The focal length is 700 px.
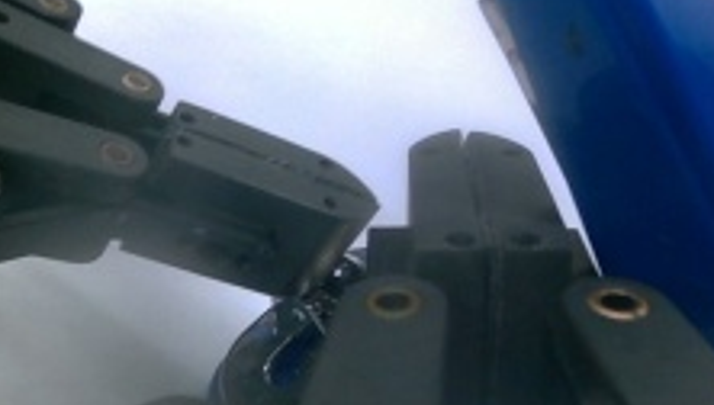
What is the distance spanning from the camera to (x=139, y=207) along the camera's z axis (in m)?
0.115

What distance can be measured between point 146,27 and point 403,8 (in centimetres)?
9.7

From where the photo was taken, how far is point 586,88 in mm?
74

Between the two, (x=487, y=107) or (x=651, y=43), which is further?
(x=487, y=107)

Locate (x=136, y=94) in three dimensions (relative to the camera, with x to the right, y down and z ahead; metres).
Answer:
(-0.037, -0.018, 0.120)

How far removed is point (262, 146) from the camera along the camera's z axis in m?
0.126

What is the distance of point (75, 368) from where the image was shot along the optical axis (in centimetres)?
16.1

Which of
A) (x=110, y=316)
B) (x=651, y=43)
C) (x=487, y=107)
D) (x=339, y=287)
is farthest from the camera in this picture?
(x=487, y=107)

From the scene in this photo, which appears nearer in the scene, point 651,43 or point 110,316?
point 651,43

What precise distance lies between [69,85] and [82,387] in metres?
0.073

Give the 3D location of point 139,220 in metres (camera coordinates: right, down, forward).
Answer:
(-0.035, 0.003, 0.116)

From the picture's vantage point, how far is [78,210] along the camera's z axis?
106 millimetres

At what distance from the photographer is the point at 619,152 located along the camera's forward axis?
0.075 metres

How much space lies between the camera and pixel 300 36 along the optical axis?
255mm

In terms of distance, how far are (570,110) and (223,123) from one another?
6.8 centimetres

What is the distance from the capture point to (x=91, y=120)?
12.1 cm

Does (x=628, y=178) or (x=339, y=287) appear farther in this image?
(x=339, y=287)

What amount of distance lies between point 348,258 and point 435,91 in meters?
0.110

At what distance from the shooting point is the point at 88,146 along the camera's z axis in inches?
4.12

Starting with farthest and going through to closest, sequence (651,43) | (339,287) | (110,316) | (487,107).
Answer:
(487,107)
(110,316)
(339,287)
(651,43)

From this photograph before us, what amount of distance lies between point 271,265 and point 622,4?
78mm

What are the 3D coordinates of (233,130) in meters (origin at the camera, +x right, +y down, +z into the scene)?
(-0.022, -0.013, 0.124)
